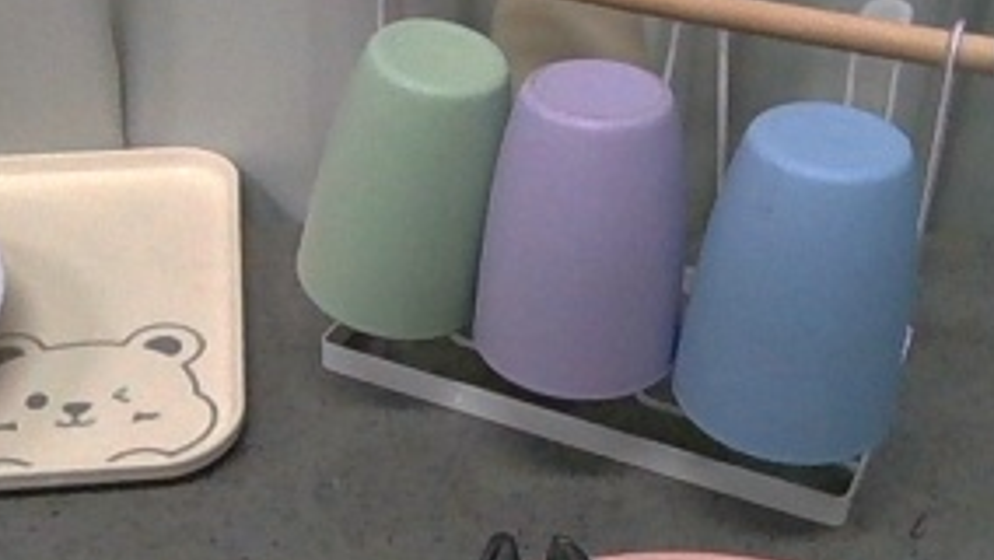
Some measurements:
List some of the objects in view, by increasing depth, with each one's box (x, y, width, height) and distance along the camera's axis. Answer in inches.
- blue cup: [672, 102, 248, 364], 17.7 in
- purple cup: [472, 60, 214, 339], 19.1 in
- green plastic cup: [298, 18, 213, 322], 20.4 in

